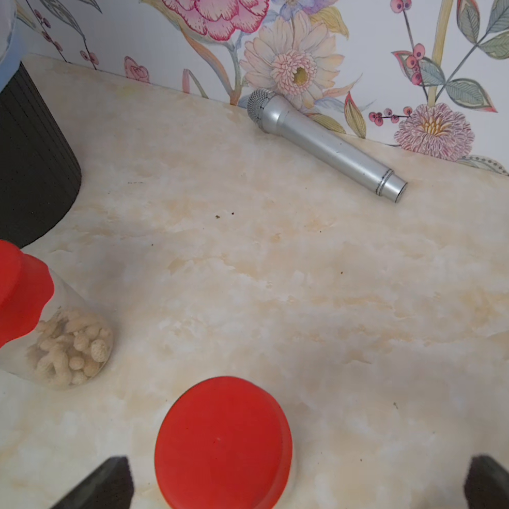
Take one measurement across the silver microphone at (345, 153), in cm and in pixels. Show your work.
Real span ≈ 22.8 cm
Edges: (248, 99), (405, 187)
Span in pixels = √((405 − 248)² + (187 − 99)²) = 180 px
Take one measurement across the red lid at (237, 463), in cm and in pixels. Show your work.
Real span ≈ 6.9 cm
Edges: (167, 413), (281, 495)
Span in pixels = √((281 − 167)² + (495 − 413)²) = 140 px
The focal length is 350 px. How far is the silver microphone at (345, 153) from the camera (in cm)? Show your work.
Depth = focal length × real span ÷ span in pixels = 350 × 22.8 ÷ 180 = 44.3 cm
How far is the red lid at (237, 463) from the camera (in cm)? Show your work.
Depth = focal length × real span ÷ span in pixels = 350 × 6.9 ÷ 140 = 17.2 cm
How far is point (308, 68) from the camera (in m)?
0.42
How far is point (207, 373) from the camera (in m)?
0.33
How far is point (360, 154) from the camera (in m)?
0.41
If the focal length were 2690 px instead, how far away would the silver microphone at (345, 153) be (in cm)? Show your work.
Depth = focal length × real span ÷ span in pixels = 2690 × 22.8 ÷ 180 = 340.7 cm
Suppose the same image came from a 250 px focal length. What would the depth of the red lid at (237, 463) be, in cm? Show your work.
Depth = focal length × real span ÷ span in pixels = 250 × 6.9 ÷ 140 = 12.3 cm
